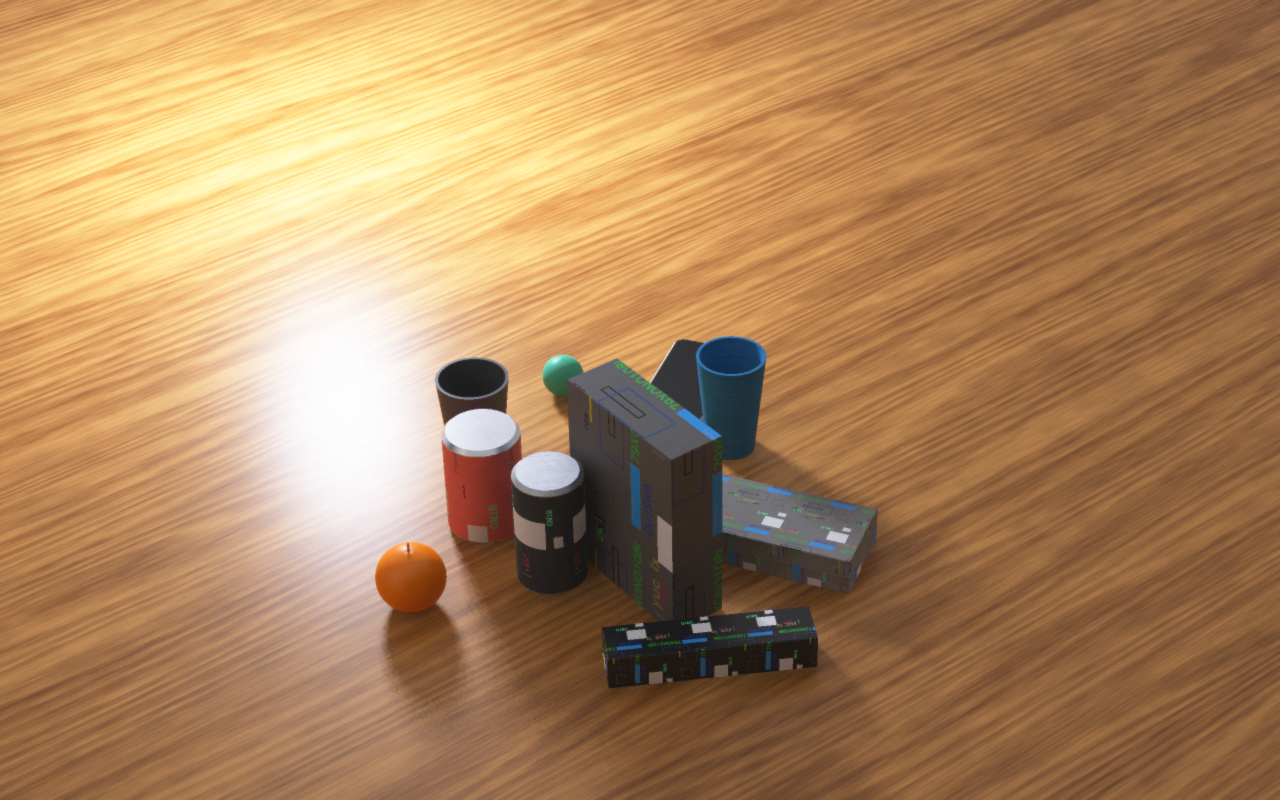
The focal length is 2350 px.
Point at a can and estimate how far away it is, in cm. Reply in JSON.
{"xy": [550, 523], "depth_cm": 211.8}
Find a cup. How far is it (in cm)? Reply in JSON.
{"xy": [732, 391], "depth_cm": 227.7}
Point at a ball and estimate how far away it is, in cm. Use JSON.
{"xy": [560, 373], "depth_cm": 240.2}
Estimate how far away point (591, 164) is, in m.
2.822
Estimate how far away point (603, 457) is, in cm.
210.9
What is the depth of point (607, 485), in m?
2.122
